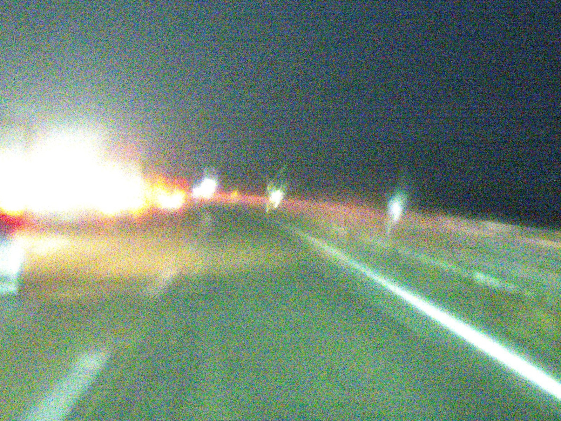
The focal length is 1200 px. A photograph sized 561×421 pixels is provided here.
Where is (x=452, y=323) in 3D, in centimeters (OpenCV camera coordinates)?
(202, 131, 1414)

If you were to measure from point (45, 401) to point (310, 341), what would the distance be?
3.97 meters

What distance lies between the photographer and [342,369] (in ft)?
33.6

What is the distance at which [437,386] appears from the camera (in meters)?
9.34

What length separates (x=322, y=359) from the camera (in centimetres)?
1079

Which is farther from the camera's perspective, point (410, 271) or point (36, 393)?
point (410, 271)

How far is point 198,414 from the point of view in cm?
823

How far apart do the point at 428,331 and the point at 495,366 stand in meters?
2.73

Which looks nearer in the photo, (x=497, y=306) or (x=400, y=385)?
(x=400, y=385)

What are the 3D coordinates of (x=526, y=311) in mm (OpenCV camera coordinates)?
(2693, 1097, 13224)

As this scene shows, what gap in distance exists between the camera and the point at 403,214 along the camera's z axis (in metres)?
26.0

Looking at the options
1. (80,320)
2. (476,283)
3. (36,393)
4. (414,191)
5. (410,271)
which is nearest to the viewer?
(36,393)

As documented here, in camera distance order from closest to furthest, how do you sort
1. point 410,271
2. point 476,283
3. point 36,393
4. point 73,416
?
point 73,416 < point 36,393 < point 476,283 < point 410,271

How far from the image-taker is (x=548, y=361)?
10785mm

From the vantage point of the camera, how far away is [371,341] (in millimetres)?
12157

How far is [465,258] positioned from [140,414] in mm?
11816

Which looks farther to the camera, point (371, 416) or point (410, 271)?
point (410, 271)

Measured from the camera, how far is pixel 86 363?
404 inches

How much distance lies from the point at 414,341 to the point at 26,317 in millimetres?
4739

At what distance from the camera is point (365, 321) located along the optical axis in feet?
45.1

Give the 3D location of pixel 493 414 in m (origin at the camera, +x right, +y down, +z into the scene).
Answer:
(1.46, 1.39, 8.26)

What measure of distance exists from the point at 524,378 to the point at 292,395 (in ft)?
8.05

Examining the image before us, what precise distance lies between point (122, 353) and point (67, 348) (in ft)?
2.38
